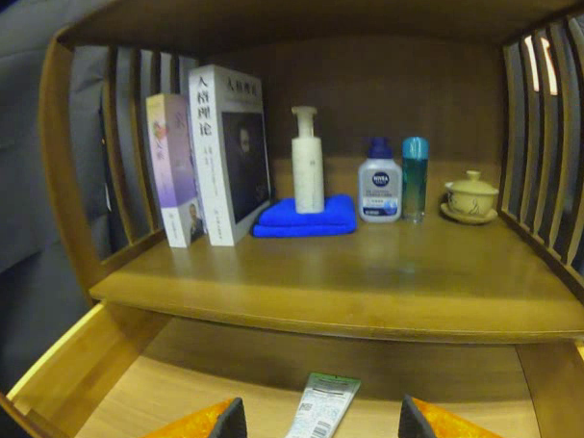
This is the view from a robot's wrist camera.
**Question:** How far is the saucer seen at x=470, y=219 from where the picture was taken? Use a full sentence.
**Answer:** From where the picture was taken, the saucer seen at x=470, y=219 is about 40.1 centimeters away.

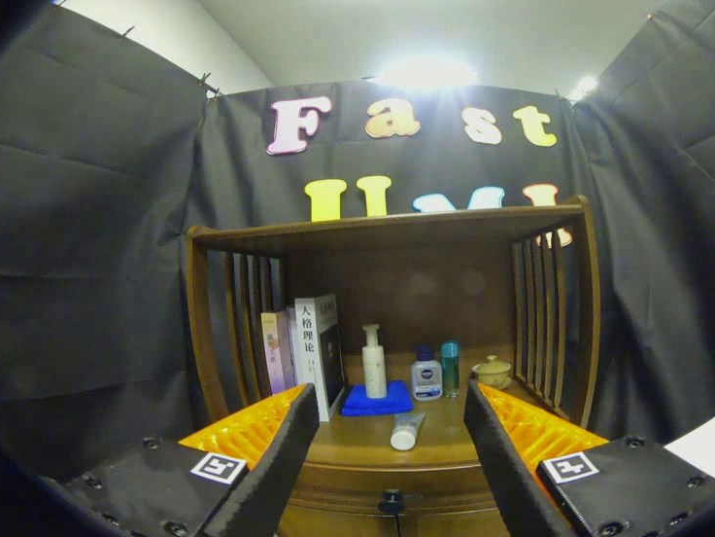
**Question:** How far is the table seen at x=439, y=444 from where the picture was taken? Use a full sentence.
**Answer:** From where the picture was taken, the table seen at x=439, y=444 is about 40.7 centimeters away.

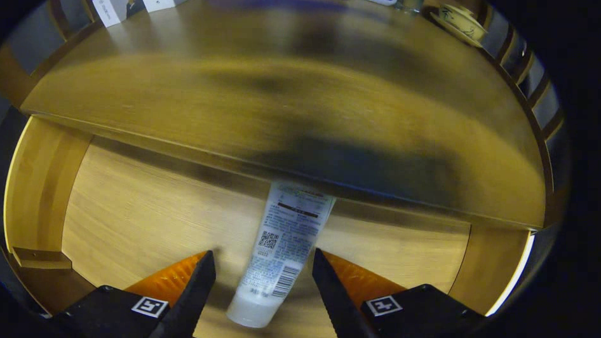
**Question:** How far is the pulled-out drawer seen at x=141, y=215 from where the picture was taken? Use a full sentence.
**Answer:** From where the picture was taken, the pulled-out drawer seen at x=141, y=215 is about 14.7 centimeters away.

